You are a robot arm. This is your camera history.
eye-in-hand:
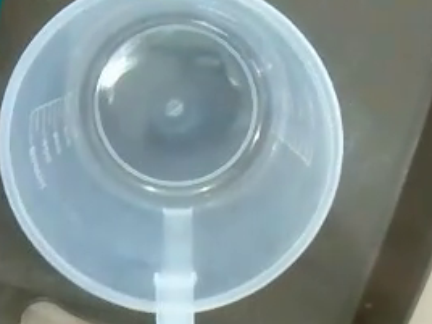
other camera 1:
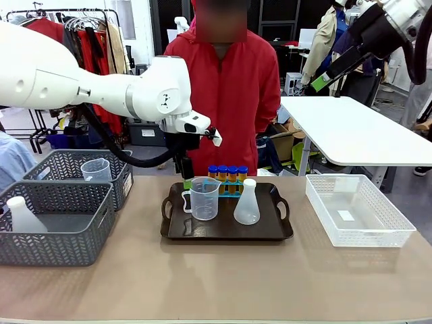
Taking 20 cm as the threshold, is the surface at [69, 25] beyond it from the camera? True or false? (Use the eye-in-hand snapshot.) false
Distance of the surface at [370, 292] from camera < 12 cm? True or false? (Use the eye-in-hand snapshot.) false
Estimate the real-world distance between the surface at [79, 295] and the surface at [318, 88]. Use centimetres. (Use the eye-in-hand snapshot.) Close to 18.5 cm.
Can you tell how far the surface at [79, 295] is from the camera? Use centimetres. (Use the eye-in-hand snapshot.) Approximately 28.8 cm.
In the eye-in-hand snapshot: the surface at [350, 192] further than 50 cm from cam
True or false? false
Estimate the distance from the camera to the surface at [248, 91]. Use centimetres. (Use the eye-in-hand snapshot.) 27.0 cm.
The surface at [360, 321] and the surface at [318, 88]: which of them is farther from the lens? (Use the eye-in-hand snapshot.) The surface at [360, 321] sits farther back.
